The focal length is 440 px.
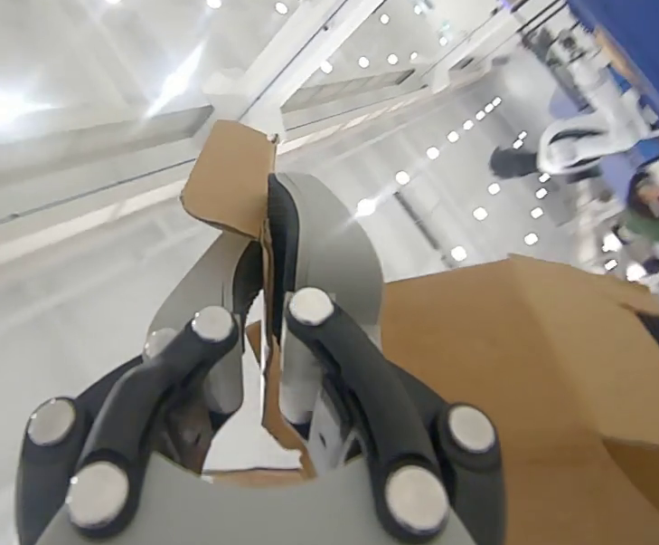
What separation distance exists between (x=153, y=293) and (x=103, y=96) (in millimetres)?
2254

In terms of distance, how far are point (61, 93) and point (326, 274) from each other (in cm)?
497.1

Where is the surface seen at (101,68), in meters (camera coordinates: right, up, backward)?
(-2.462, 2.250, -4.211)

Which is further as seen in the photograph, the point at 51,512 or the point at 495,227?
the point at 495,227

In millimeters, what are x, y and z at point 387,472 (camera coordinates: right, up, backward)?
(9, -29, -70)

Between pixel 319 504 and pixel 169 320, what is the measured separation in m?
0.05

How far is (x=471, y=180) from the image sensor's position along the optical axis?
773.6cm

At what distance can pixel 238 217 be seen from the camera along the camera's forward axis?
0.355 ft

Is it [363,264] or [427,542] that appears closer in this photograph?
[427,542]

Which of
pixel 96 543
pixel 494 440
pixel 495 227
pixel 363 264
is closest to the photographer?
pixel 96 543

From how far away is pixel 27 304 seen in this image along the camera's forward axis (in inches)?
141.99

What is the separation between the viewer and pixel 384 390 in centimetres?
7.9

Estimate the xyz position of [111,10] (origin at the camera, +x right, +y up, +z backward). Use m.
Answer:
(-2.474, 3.058, -4.336)

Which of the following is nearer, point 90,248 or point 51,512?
point 51,512

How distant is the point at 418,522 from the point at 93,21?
5.62 m

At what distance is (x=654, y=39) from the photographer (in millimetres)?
1062

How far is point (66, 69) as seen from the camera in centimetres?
390.1

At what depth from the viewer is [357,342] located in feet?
0.28

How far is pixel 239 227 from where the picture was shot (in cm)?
10.7

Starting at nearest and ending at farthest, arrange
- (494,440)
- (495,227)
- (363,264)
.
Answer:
(494,440)
(363,264)
(495,227)

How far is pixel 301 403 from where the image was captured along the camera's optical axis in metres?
0.10

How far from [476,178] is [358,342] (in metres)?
8.20

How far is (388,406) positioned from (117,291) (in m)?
4.52
